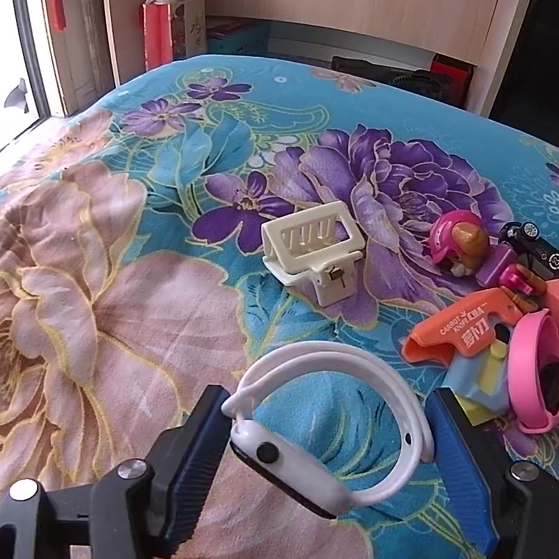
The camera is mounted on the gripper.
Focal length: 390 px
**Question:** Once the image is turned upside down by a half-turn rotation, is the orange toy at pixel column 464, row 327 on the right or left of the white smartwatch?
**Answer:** left

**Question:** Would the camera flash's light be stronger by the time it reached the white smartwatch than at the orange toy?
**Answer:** yes

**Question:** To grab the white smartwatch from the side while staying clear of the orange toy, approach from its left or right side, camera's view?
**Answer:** left

